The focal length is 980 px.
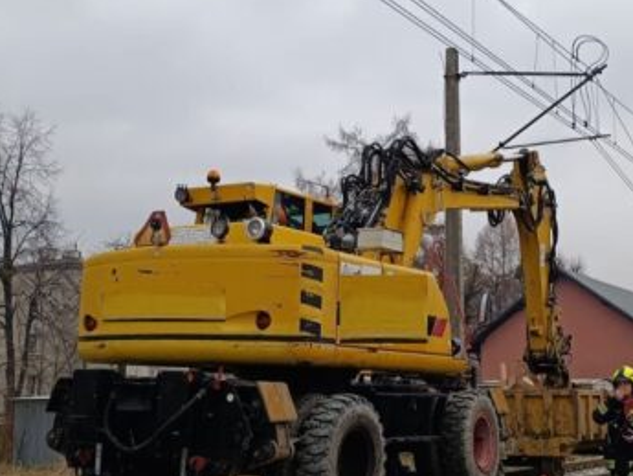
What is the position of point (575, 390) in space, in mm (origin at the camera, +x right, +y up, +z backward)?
(3574, -2103, -13198)

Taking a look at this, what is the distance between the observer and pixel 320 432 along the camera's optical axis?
8.26 m

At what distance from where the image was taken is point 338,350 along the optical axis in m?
8.57

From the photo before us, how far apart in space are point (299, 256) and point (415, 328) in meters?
1.87

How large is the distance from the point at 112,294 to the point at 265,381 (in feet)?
5.06

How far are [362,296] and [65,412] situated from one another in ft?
8.99

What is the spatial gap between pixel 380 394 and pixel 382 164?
8.24ft

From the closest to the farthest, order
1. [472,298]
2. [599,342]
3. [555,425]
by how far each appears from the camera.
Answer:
[555,425]
[599,342]
[472,298]

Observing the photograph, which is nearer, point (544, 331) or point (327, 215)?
point (327, 215)

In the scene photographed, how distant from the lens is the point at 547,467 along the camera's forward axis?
43.7ft

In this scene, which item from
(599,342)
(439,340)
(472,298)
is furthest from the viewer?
(472,298)

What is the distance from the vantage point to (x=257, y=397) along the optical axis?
25.5 ft

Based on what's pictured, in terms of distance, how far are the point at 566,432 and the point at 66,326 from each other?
1026 inches

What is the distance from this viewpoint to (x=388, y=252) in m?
9.97

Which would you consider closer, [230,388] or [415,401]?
[230,388]

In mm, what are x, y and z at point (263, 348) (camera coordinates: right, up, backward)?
(-427, -906, -8081)

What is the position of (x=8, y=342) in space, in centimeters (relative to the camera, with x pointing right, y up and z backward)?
(-939, -324, -3102)

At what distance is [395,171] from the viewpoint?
10663mm

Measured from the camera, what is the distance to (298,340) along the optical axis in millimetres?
8111

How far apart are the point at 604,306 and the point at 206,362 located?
121 ft

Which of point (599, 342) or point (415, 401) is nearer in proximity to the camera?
point (415, 401)

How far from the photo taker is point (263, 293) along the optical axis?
26.7 ft

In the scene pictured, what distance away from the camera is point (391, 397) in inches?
394
